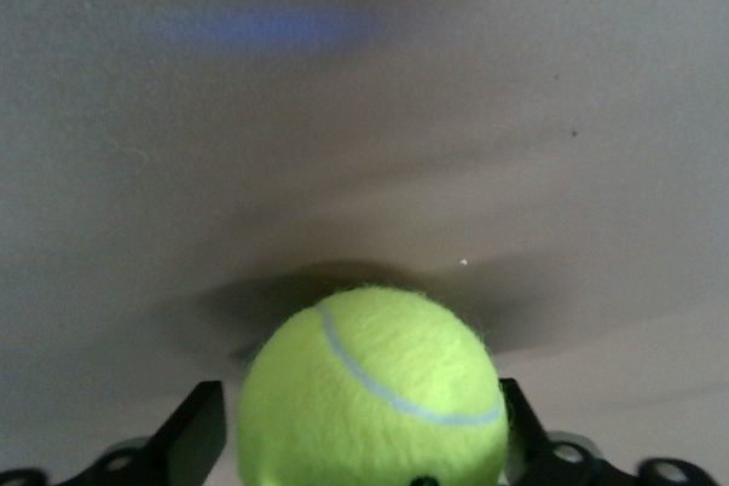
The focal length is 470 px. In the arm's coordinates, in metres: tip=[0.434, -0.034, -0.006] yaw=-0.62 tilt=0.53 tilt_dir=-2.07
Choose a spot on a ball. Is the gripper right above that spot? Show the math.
Ball: pixel (371, 404)
Going straight down, the gripper lands at: (358, 384)
Gap right in the picture ≈ 0.004 m
Gap up in the picture ≈ 0.058 m, ignoring height (the point only appears below the landing spot because of the viewpoint)
Picture right, in the arm's axes = (cos(yaw), sin(yaw)) = (cos(-0.62), sin(-0.62)) = (0.814, -0.581)
Picture up, in the arm's axes = (-sin(yaw), cos(yaw)) = (0.581, 0.814)
Move = gap right × picture right + gap up × picture up = 0.004 × (0.814, -0.581) + 0.058 × (0.581, 0.814) = (0.037, 0.045) m
Target = tip + move = (0.434, -0.034) + (0.037, 0.045) = (0.471, 0.011) m
Length of the move = √(0.037² + 0.045²) = 0.058 m
Lined up (within 0.02 m)? 0.058 ≥ 0.02, so no
